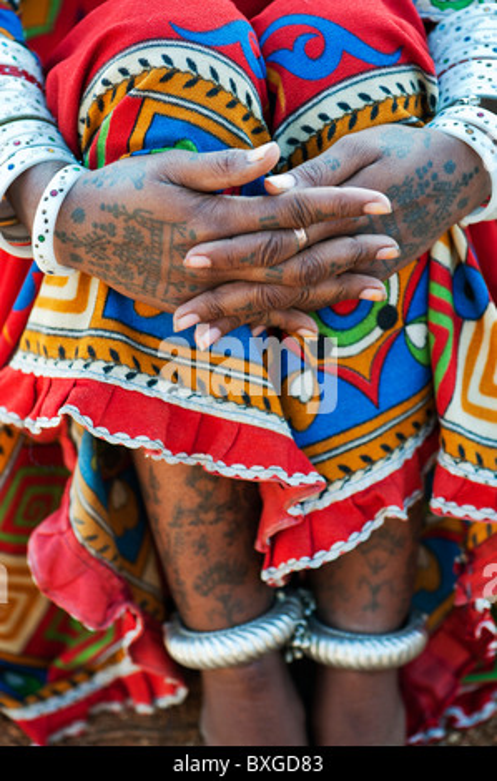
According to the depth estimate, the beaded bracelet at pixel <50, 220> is 782 millimetres from the camera.
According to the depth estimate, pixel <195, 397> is 809 millimetres from the camera.
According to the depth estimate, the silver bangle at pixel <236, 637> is 895 millimetres from the camera.
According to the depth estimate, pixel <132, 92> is 777 millimetres from the camera.
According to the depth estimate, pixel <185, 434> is 814 millimetres from the camera.
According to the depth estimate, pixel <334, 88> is 814 millimetres from the camera.
